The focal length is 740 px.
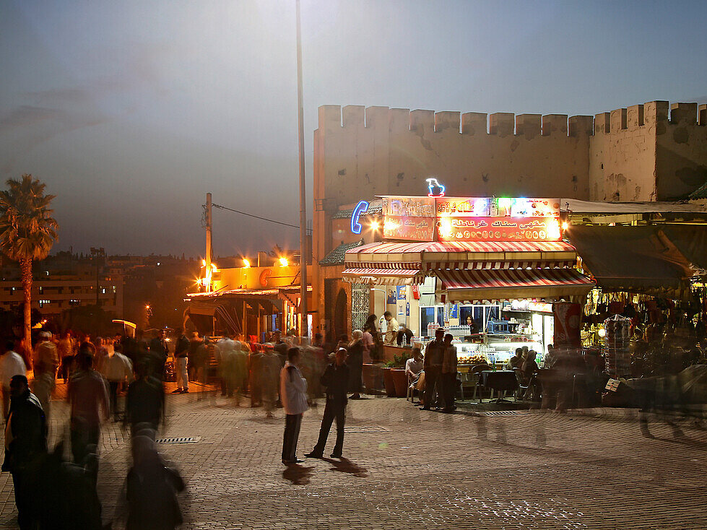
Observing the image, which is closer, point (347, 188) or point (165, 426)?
point (165, 426)

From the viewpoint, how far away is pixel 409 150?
27851 millimetres

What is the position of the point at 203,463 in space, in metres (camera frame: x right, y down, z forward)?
(-2.01, 2.66, 9.88)

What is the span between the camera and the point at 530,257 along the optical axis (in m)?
17.0

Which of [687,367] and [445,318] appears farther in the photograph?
[445,318]

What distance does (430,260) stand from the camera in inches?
647

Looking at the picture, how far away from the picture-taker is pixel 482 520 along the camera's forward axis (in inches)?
288

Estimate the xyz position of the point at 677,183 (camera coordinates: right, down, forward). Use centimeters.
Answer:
(1184, -297, 2704)

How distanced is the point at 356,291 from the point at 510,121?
961 centimetres

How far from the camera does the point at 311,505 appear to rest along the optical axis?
786 cm

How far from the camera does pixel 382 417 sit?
45.7 feet

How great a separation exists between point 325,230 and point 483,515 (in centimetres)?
2060

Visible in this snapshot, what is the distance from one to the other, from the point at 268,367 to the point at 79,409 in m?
5.88

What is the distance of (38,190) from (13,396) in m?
36.3

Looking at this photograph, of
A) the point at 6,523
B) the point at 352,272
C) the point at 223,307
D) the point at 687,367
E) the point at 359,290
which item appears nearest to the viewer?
the point at 6,523

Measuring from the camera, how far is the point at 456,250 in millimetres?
16571

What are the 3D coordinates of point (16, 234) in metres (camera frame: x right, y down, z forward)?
(-18.10, -1.65, 39.69)

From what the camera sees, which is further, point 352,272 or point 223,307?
point 223,307

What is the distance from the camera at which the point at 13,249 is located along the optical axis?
129 feet

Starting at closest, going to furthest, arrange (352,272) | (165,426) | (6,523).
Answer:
(6,523)
(165,426)
(352,272)

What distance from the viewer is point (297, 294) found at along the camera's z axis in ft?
91.3

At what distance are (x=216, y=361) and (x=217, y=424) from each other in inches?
256

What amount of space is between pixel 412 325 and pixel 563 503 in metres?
14.2
